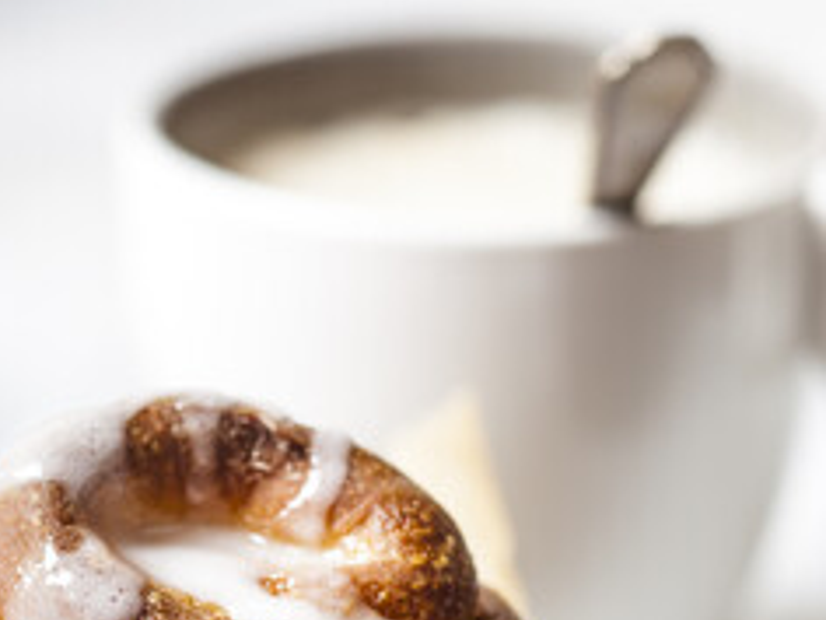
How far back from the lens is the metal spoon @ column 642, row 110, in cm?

Roughly 49.7 cm.

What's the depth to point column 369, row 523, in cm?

Depth: 37.7 cm.

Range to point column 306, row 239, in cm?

I'd say 51.4 cm.

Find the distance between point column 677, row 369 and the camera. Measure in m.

About 0.519 m.

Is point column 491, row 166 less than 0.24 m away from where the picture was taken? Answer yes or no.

no

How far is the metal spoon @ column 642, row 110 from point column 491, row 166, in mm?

Somewhere around 61 mm.

